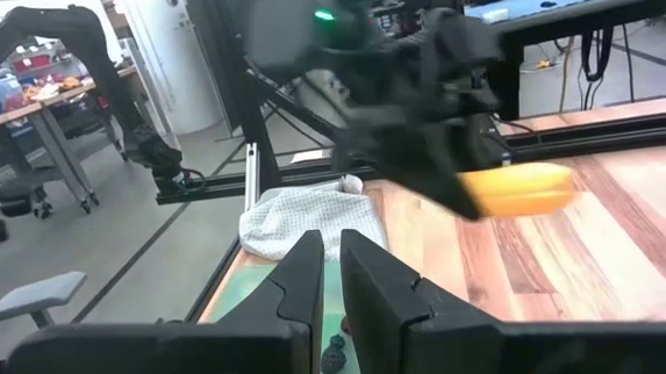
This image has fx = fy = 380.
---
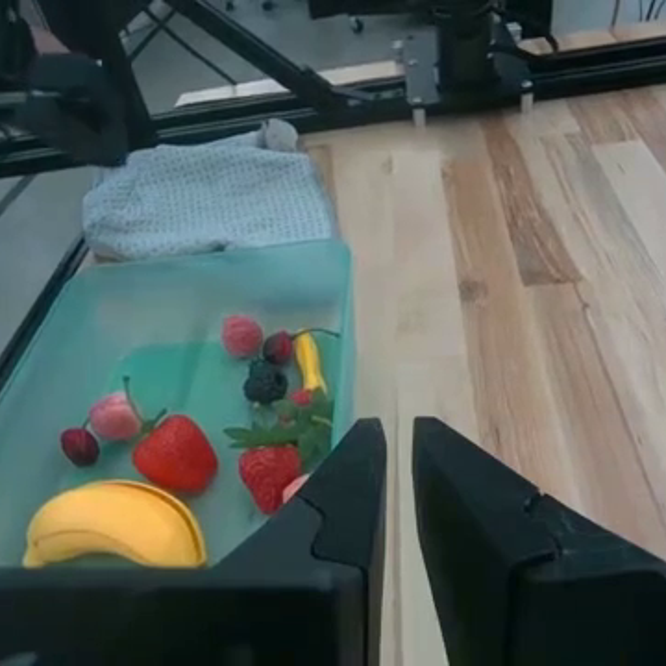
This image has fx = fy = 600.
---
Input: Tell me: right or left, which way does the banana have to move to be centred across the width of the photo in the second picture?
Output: right
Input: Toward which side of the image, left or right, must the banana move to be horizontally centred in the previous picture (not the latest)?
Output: left
